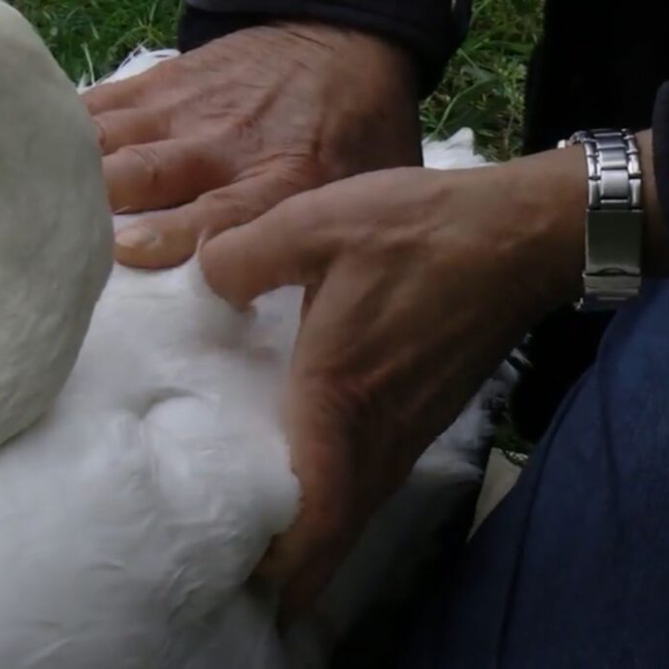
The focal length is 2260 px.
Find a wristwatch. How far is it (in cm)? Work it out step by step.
Pixel: (612, 218)
Edges: (610, 130), (612, 306)
Size in pixels = √((612 - 610)² + (306 - 130)²) = 176 px
Real size ≈ 6.3 cm
Depth = focal length · real size / size in pixels = 2260 · 6.3 / 176 = 80.9 cm
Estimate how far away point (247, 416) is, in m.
0.806
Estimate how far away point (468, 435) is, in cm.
93.3
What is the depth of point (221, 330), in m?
0.822
